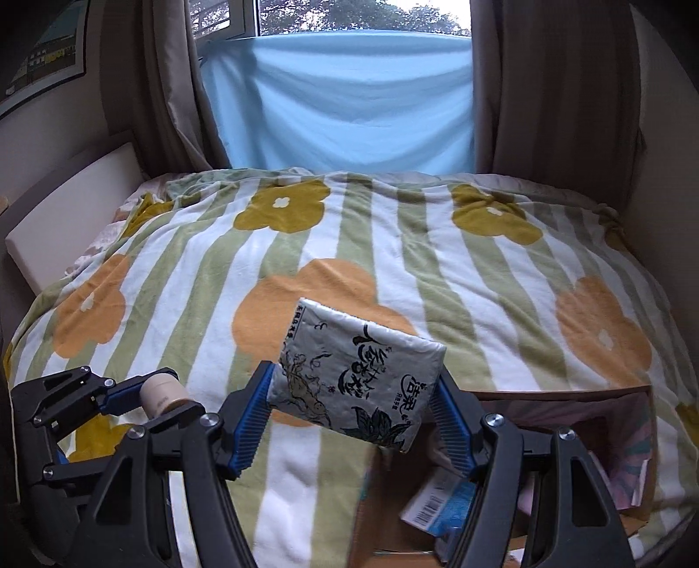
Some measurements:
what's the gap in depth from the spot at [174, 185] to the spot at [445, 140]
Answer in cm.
11.7
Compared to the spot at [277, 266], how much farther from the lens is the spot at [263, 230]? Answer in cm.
10.7
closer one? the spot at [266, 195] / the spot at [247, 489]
spot at [247, 489]
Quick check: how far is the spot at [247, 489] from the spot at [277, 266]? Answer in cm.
36.6
